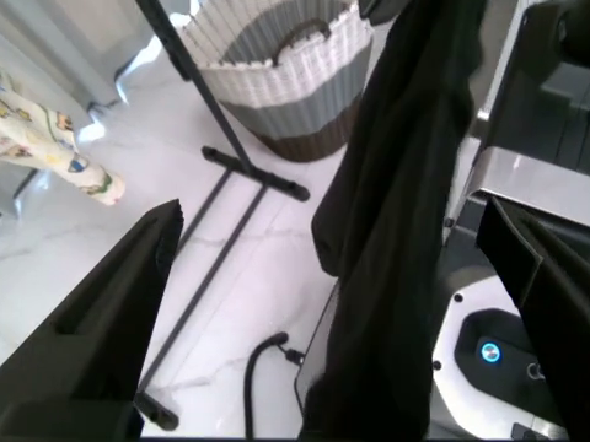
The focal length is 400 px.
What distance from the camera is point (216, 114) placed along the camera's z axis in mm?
1010

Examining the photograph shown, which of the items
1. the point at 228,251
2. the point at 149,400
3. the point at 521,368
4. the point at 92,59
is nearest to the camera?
the point at 521,368

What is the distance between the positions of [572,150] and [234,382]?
928mm

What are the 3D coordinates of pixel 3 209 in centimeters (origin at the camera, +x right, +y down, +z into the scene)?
(-97.6, -3.9, 133.9)

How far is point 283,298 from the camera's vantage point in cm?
111.2

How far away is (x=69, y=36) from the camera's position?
1310 mm

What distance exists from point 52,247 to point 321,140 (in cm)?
94.9

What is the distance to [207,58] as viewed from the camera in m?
1.052

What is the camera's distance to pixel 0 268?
1.328 m

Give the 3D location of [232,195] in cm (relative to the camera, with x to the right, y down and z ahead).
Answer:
(-19.5, -8.0, 128.0)

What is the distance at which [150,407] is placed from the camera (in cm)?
102.7

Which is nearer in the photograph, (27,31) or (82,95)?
(27,31)

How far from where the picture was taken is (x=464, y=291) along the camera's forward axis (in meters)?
0.351

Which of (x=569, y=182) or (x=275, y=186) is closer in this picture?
(x=569, y=182)

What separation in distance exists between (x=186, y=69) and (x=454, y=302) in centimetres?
74.9

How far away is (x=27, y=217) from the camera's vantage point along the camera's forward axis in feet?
4.554

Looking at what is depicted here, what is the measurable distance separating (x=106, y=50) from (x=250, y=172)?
30.12 inches

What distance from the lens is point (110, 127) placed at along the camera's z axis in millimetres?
1488

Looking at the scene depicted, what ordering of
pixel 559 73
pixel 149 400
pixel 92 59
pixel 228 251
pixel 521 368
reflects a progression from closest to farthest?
1. pixel 521 368
2. pixel 559 73
3. pixel 149 400
4. pixel 228 251
5. pixel 92 59

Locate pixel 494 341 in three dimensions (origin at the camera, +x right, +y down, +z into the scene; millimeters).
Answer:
(174, 106, 344)

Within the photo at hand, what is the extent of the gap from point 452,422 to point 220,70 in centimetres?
81.2

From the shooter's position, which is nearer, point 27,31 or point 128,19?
point 27,31

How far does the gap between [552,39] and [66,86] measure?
4.773ft
